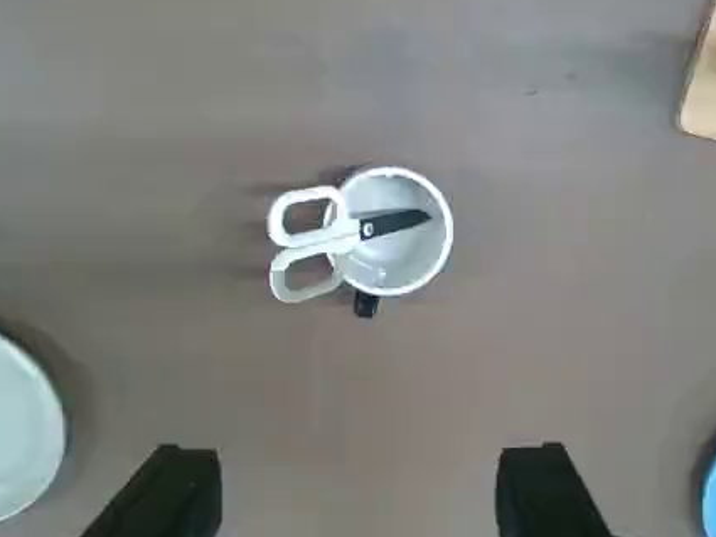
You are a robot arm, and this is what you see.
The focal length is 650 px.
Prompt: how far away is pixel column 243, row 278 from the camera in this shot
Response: 578 mm

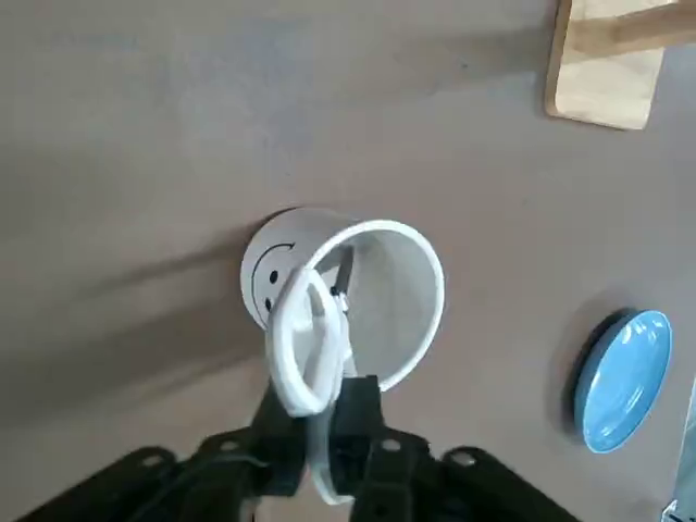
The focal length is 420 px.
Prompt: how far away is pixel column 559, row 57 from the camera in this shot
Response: 350 mm

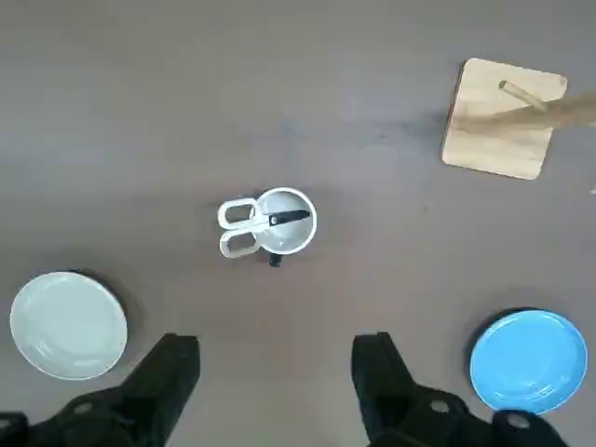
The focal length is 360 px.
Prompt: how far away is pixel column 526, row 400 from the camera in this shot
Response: 634 mm

